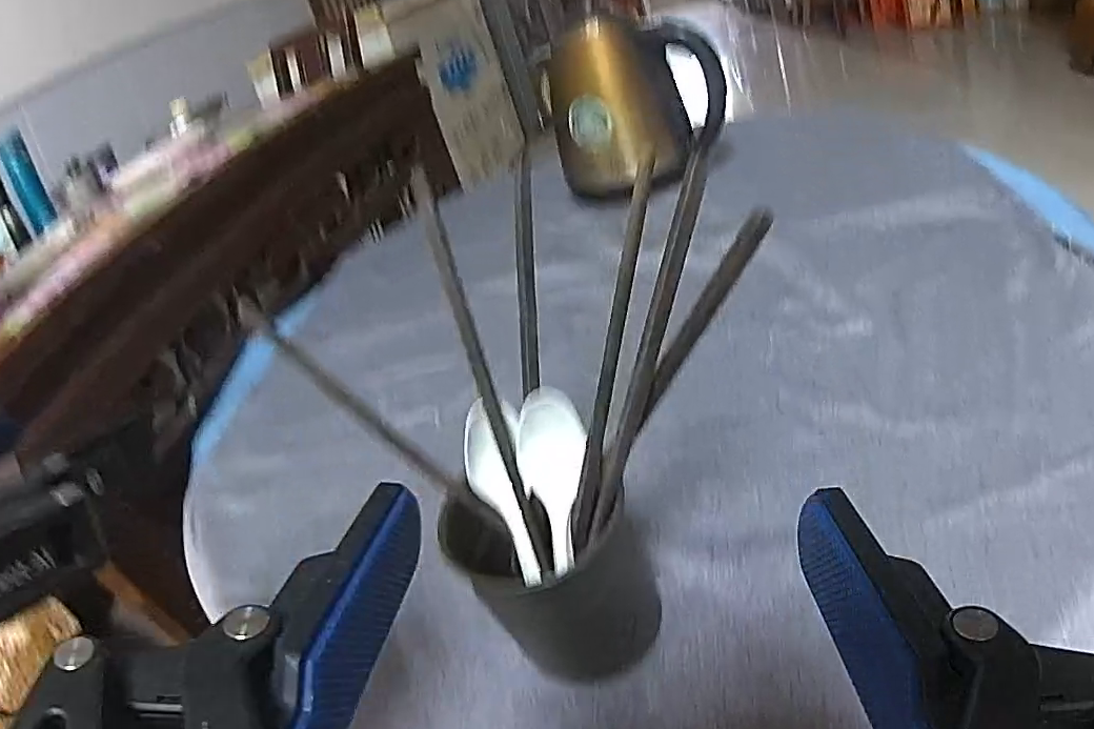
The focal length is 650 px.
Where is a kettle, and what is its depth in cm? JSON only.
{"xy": [612, 93], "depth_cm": 66.8}
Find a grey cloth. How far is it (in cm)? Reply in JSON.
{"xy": [910, 344], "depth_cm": 41.5}
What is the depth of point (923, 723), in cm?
6.6
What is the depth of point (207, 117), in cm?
96.1
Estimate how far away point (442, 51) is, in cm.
215.0
